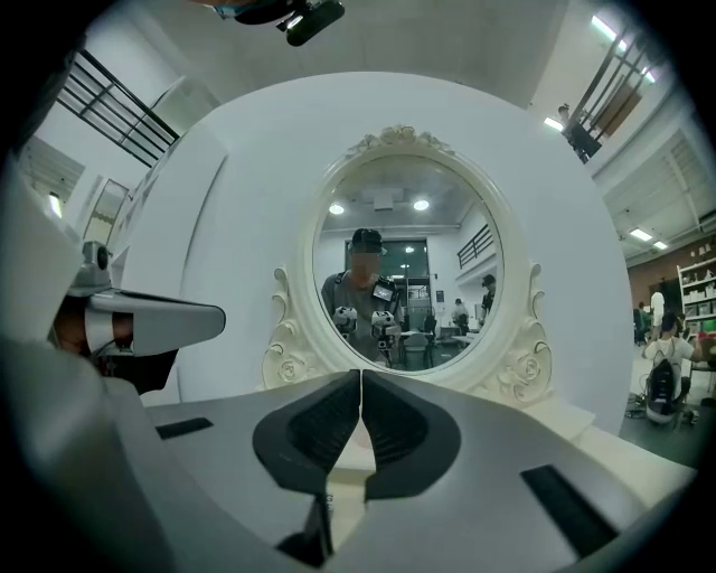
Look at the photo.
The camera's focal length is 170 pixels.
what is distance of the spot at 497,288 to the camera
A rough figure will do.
33 cm

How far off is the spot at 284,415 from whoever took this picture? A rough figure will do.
5 cm

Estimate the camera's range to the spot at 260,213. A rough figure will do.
50 cm

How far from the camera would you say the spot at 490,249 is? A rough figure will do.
36 cm

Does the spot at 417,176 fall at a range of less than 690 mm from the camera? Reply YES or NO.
YES

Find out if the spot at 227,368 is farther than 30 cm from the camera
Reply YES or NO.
YES

